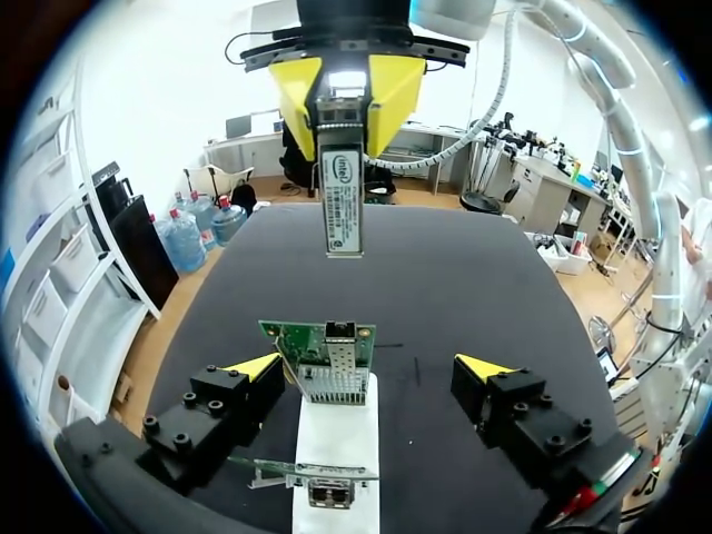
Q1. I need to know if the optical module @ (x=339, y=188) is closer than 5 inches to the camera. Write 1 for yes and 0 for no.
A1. 1

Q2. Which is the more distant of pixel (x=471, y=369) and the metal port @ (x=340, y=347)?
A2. The metal port @ (x=340, y=347).

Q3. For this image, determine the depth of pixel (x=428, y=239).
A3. 17.8 inches.

